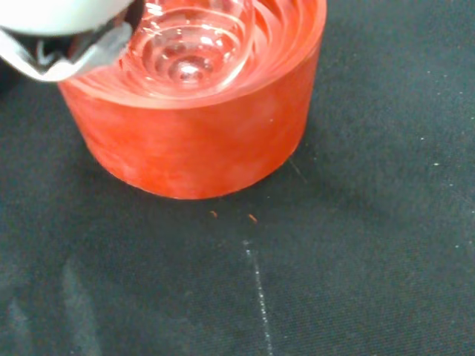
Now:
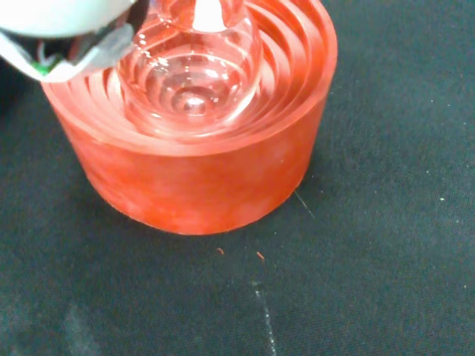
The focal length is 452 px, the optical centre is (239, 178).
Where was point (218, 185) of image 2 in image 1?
[207, 142]
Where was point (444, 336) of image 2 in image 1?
[434, 294]
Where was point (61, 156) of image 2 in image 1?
[63, 126]
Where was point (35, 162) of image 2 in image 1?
[38, 131]
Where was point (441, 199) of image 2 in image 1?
[436, 164]
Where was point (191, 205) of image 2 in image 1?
[182, 164]
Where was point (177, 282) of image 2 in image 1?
[170, 241]
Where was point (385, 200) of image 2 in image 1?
[378, 166]
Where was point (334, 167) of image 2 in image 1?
[328, 136]
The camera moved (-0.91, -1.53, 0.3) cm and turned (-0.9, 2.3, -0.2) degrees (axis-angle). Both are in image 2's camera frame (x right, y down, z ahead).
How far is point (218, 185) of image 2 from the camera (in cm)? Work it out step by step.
In image 1: (207, 142)
Lens distortion: small
Without the rotation = (207, 142) rotated by (0.9, -2.3, 0.2) degrees = (189, 135)
Shift in y = 135 - 185 = -50 px
Pixels from centre = 135 - 178 = -43 px
Depth = (focal length × move down - pixels from centre × move ahead) / shift = (452 × (-1.53) - (-43) × 0.3) / (-50) = (-691.56 - (-12.9)) / (-50) = -678.66 / (-50) = 13.6 cm
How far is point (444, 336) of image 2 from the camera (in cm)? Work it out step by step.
In image 1: (434, 294)
Lens distortion: small
Without the rotation = (434, 294) rotated by (0.9, -2.3, 0.2) degrees = (412, 285)
Shift in y = 285 - 336 = -51 px
Pixels from centre = 285 - 178 = 107 px
Depth = (focal length × move down - pixels from centre × move ahead) / shift = (452 × (-1.53) - 107 × 0.3) / (-51) = (-691.56 - 32.1) / (-51) = -723.66 / (-51) = 14.2 cm
